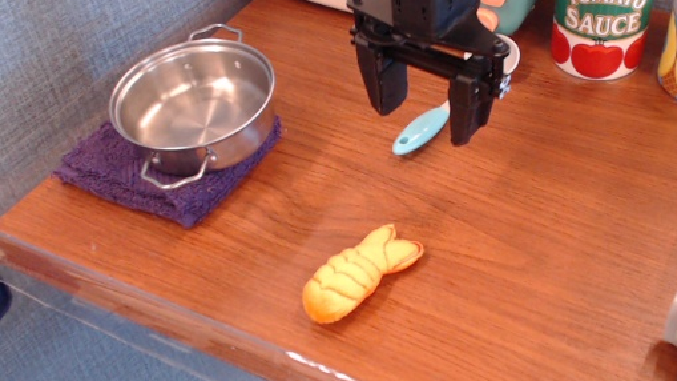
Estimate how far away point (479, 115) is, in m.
0.463
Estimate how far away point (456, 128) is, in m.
0.451
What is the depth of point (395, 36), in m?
0.458
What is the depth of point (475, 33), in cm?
42.3
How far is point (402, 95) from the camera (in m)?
0.494
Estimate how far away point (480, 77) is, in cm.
42.6
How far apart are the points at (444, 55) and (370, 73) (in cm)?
4.7
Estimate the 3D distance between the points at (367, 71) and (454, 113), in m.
0.059
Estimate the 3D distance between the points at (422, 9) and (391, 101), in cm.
8.4
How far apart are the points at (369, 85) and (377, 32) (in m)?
0.033
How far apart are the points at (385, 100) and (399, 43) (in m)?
0.040
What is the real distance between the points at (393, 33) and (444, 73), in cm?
4.3
